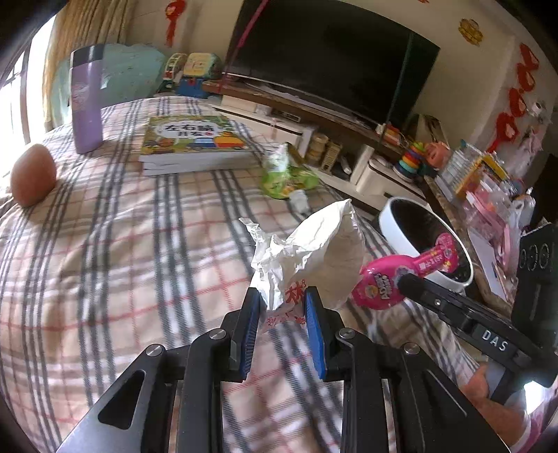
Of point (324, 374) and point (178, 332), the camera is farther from point (178, 332).
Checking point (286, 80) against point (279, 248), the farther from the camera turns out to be point (286, 80).
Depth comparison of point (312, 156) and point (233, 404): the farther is point (312, 156).
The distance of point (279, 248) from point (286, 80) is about 136.7 centimeters.
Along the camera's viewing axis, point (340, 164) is 129.3 centimeters out.
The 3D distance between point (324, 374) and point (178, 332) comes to 11.2 centimeters.
